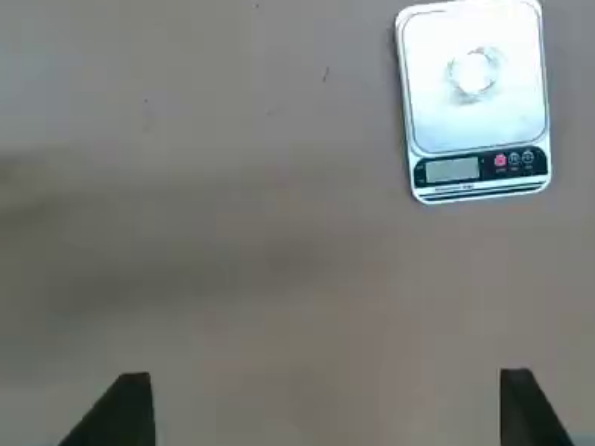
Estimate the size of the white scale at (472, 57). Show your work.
Real size ≈ 20.0 cm
Opposite edges: (466, 1), (485, 196)
Size in the image = √((485 − 466)² + (196 − 1)²) = 196 px
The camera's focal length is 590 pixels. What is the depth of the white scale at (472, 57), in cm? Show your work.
Depth = focal length × real size ÷ size in the image = 590 × 20.0 ÷ 196 = 60.2 cm
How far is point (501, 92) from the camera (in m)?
0.589
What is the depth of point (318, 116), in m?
0.623
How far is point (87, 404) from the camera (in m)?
0.674
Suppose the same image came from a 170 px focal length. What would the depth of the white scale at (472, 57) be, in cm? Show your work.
Depth = focal length × real size ÷ size in the image = 170 × 20.0 ÷ 196 = 17.3 cm
